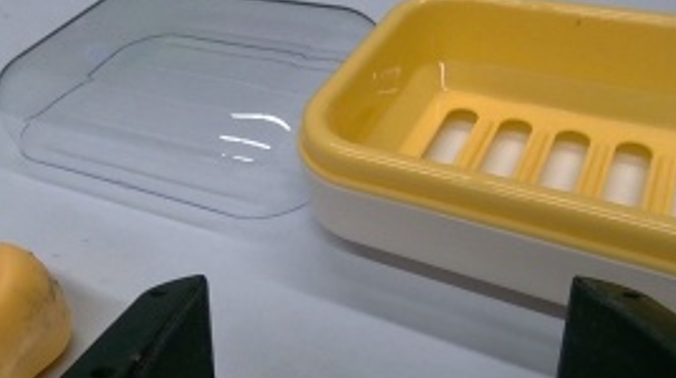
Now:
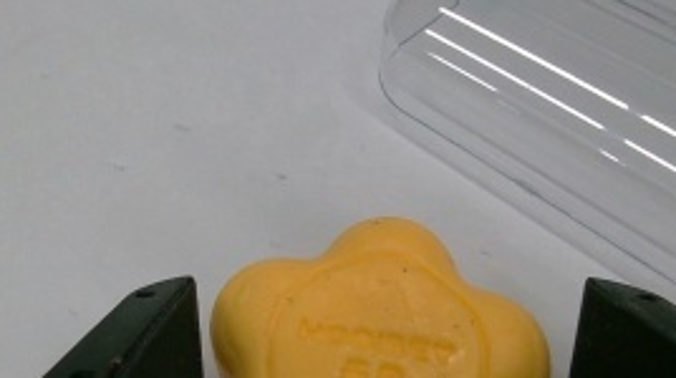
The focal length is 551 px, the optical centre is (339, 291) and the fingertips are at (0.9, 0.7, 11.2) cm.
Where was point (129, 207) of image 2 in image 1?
out of view
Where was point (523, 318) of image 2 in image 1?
[1, 249]
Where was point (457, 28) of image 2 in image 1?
[89, 93]
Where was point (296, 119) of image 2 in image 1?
out of view
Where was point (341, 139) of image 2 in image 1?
out of view
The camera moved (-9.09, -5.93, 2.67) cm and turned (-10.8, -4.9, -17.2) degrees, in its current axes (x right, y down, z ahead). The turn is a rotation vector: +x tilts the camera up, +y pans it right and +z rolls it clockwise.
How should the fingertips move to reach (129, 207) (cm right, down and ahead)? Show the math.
In image 1: out of view, so can't triangulate
Depth by eye ≈ 15.1 cm
Right of the camera = (x − centre x) × depth ÷ focal length = (129 − 339) × 15.1 ÷ 551 = -5.8 cm
Down from the camera = (y − centre y) × depth ÷ focal length = (207 − 291) × 15.1 ÷ 551 = -2.3 cm
From the fingertips = (right, down, depth) − fingertips = (-5.8, -2.3, 15.1) − (0.9, 0.7, 11.2) = (-6.7, -3.0, 3.9) cm
Would closing now pinch that exact spot? no
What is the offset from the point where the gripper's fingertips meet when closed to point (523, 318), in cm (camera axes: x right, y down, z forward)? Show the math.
In image 1: (1, 249)
Lens distortion: small
Corrected for the turn = (1, 249) rotated by (10.8, 4.9, 17.2) degrees = (90, 55)
Disparity in x = 90 − 523 = -433 px
Pixels from centre = 90 − 339 = -249 px
Depth = (focal length × move right − pixels from centre × move ahead) ÷ disparity = (551 × (-9.09) − (-249) × 2.67) ÷ (-433) = (-5008.59 − (-664.83)) ÷ (-433) = -4343.76 ÷ (-433) = 10.0 cm
Right of the camera = (x − centre x) × depth ÷ focal length = (523 − 339) × 10.0 ÷ 551 = 3.3 cm
Down from the camera = (y − centre y) × depth ÷ focal length = (318 − 291) × 10.0 ÷ 551 = 0.5 cm
From the fingertips = (right, down, depth) − fingertips = (3.3, 0.5, 10.0) − (0.9, 0.7, 11.2) = (2.4, -0.2, -1.2) cm
Would closing now pinch that exact spot? maybe
